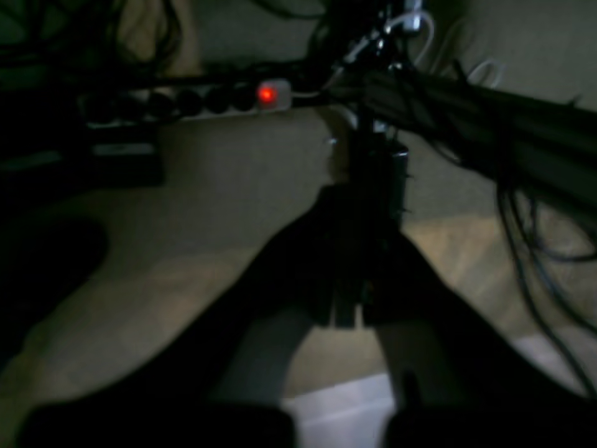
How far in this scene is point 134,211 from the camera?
0.497 metres

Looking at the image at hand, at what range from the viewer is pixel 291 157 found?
0.486m

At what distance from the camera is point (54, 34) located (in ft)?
1.256

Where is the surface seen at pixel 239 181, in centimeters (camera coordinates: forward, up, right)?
(49.0, 6.0, -8.1)

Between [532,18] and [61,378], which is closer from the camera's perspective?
[532,18]

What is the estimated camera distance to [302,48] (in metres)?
0.417

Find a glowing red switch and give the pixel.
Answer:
[265, 94]

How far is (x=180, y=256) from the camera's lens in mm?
536

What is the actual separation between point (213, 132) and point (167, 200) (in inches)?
4.56

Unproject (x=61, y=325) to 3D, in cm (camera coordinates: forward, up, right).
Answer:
(57.9, -16.1, -37.0)

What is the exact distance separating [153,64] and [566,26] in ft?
1.780

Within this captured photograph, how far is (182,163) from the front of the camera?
0.470 metres

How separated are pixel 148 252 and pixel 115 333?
17.4cm

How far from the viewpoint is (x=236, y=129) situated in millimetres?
456

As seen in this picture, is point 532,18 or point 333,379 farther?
point 333,379

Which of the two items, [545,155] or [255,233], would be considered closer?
[545,155]

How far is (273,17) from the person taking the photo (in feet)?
1.311

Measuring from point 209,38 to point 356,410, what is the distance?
71.7 centimetres
